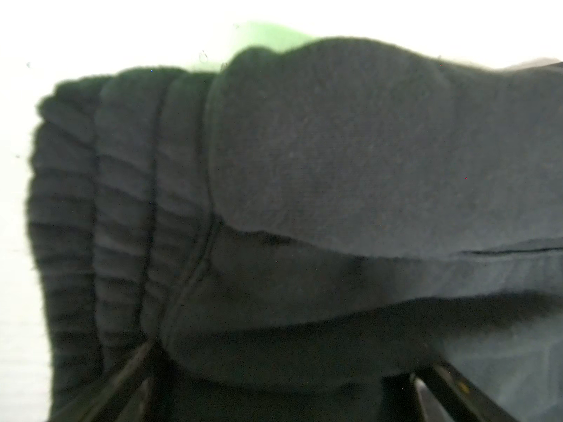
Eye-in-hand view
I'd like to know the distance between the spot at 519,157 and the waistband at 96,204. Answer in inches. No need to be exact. 6 inches
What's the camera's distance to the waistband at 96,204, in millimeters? 84 millimeters
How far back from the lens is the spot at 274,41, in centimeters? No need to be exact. 12 centimeters
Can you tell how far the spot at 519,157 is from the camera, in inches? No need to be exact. 3 inches
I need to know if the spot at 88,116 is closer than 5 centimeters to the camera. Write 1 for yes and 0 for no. 0
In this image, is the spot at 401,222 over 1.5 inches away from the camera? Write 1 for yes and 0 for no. 1
